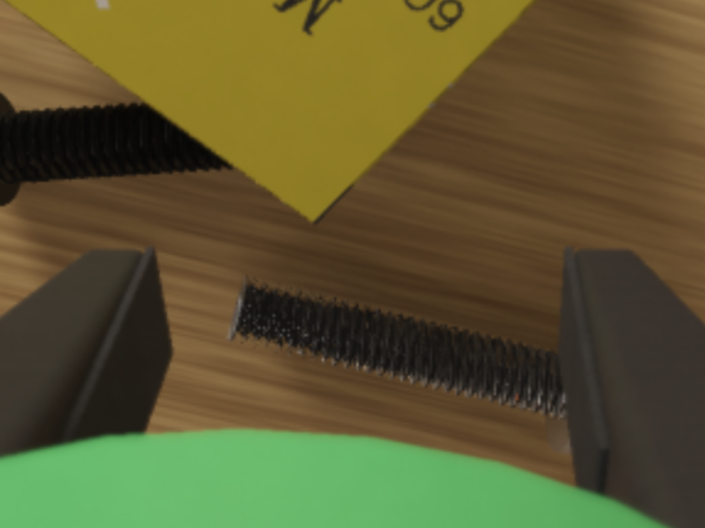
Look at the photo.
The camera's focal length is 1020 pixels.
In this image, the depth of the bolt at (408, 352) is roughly 23.5 centimeters.
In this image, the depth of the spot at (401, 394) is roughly 27.1 centimeters.
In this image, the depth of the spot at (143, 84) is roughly 15.4 centimeters.
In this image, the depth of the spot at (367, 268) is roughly 24.9 centimeters.
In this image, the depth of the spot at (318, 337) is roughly 23.4 centimeters.
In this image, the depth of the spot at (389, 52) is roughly 14.7 centimeters.
